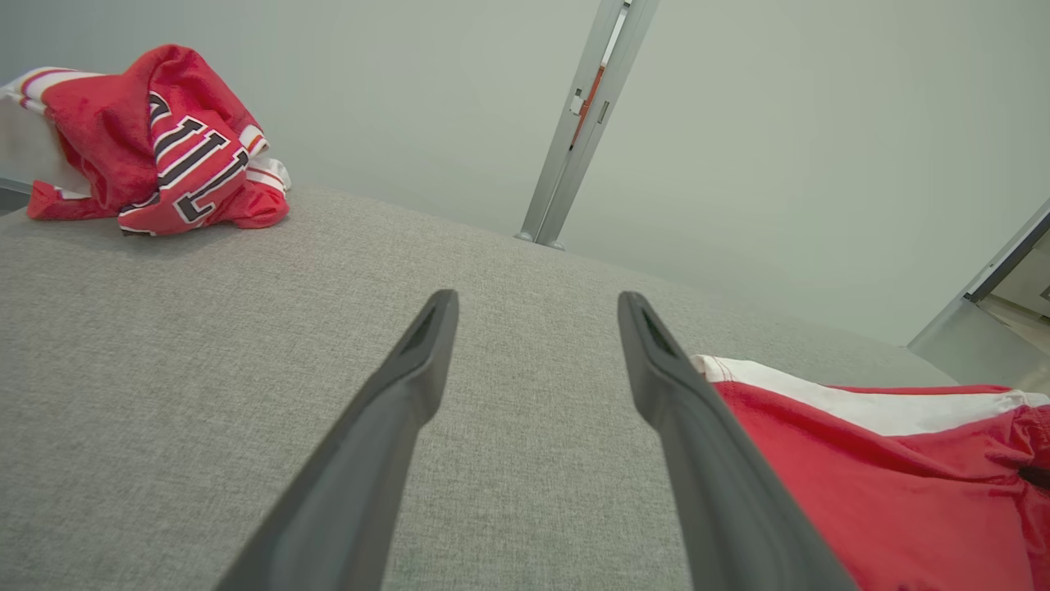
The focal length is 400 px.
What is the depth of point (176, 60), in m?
0.247
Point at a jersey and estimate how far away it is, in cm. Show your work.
Pixel: (155, 148)
Opposite edges: (137, 59), (150, 235)
Size in pixels = √((150 - 137)² + (235 - 59)²) = 176 px
Actual size ≈ 10.6 cm
Distance = focal length × actual size / size in pixels = 400 × 10.6 / 176 = 24.1 cm
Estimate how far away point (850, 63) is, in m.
0.620
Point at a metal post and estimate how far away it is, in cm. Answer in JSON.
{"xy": [582, 124], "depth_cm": 66.0}
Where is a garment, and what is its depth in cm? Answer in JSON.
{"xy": [885, 484], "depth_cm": 25.4}
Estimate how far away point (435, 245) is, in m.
0.361
